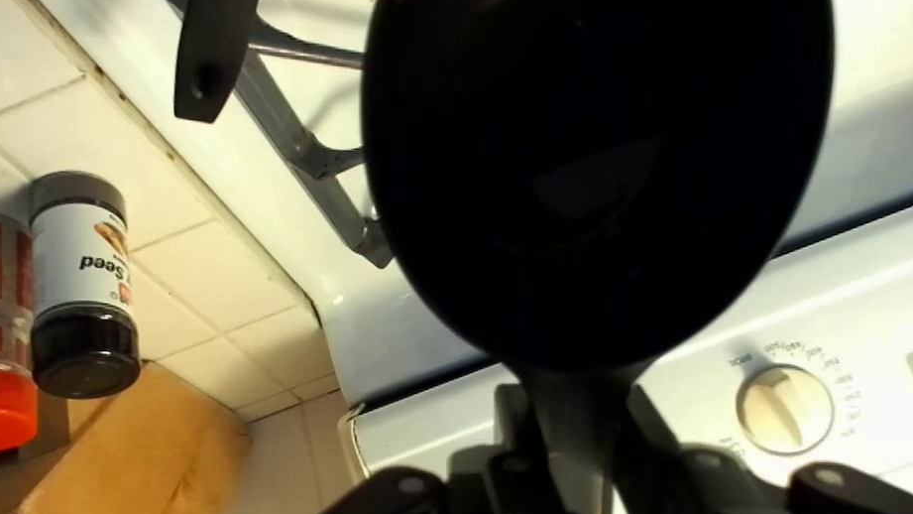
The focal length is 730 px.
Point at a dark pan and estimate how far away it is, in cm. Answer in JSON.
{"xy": [597, 317], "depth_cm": 16.0}
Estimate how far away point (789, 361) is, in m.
0.406
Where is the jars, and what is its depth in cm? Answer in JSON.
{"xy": [85, 258], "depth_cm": 34.2}
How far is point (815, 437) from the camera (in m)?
0.404
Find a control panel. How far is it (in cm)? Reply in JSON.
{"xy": [884, 408], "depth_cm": 40.3}
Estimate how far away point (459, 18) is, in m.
0.144
